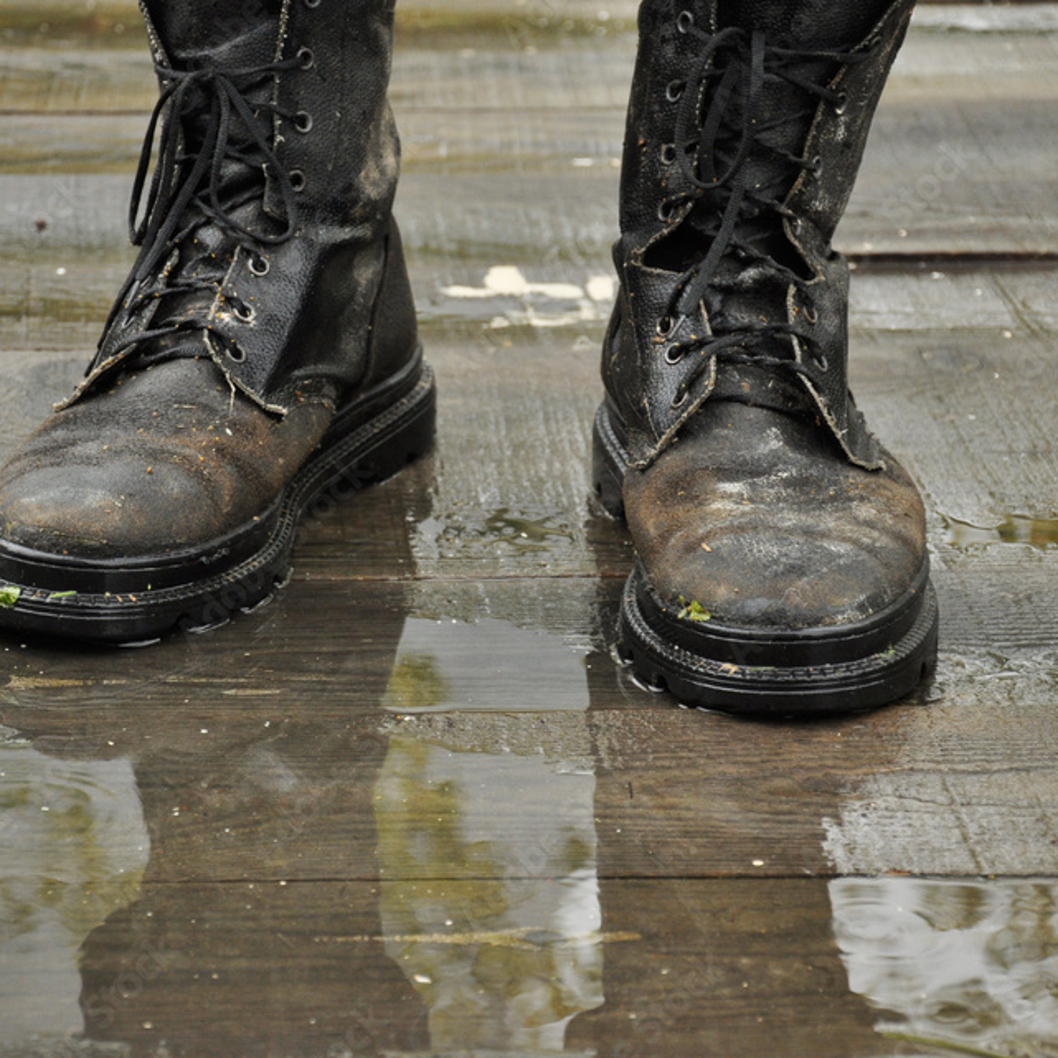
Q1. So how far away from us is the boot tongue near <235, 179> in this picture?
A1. ~97.7 centimeters

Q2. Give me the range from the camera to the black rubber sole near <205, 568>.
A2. ~93.1 centimeters

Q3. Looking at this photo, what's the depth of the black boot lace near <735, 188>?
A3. ~94.0 centimeters

